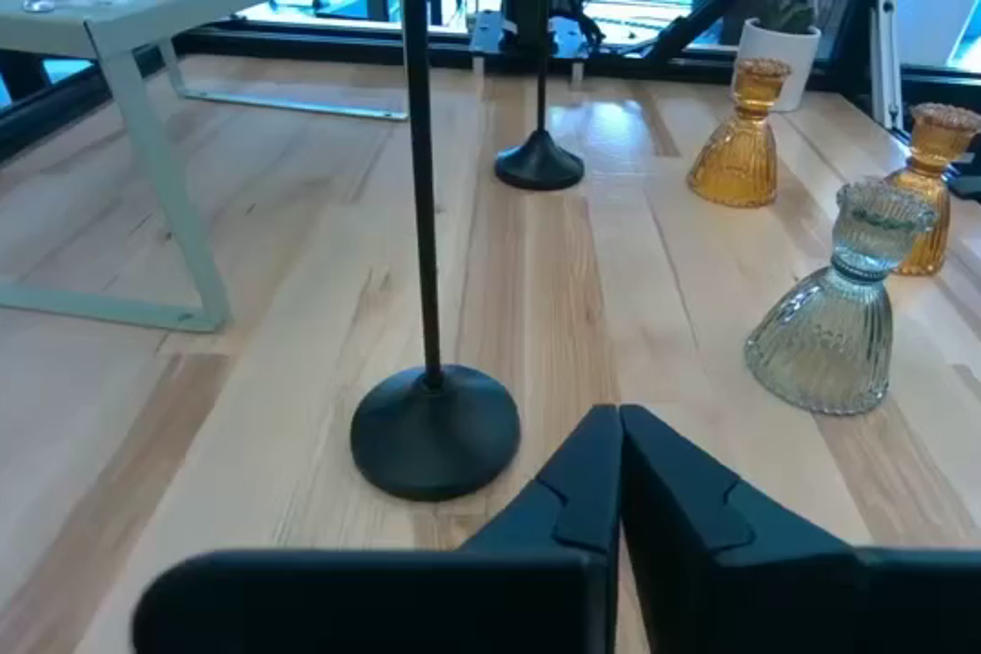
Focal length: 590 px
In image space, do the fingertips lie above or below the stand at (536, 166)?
below
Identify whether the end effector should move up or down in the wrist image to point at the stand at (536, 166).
up
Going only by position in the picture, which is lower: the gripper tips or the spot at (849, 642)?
the spot at (849, 642)
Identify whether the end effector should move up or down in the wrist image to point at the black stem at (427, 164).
up
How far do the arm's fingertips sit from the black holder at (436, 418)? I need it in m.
0.143
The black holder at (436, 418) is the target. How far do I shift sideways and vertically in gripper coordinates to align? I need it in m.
0.063 left and 0.058 down
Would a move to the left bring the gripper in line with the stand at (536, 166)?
yes
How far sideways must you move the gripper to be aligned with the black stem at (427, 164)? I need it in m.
0.054 left
